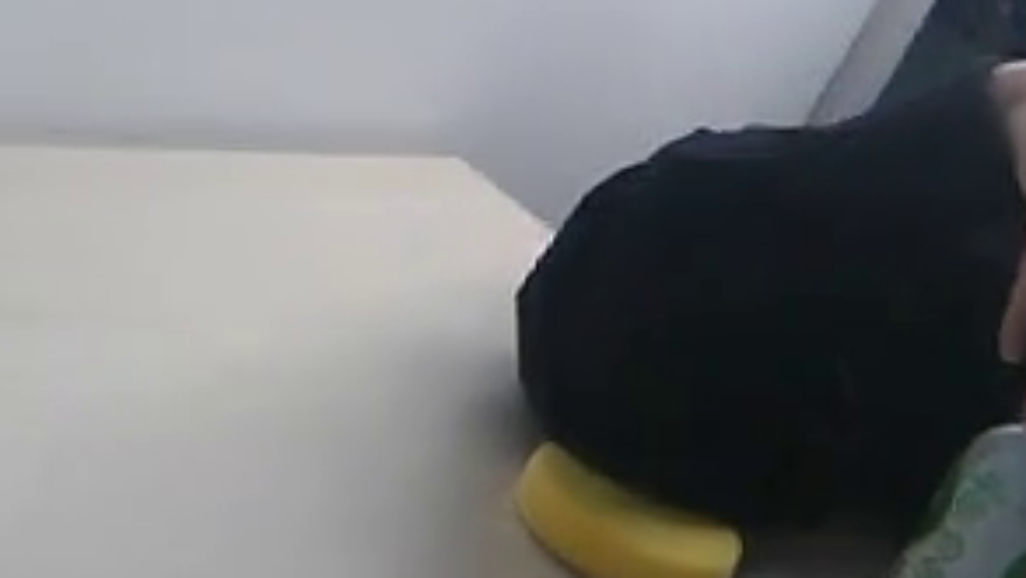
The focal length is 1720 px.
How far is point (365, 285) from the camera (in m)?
0.920
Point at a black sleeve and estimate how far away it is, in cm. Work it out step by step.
Pixel: (765, 313)
Opposite edges: (737, 130), (820, 517)
Span in pixels = sqrt((820 - 737)**2 + (517 - 130)**2) = 396 px
Physical span ~ 18.5 cm
Depth = focal length * physical span / span in pixels = 1720 * 18.5 / 396 = 80.4 cm
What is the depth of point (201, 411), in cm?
73.0
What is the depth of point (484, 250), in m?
1.045
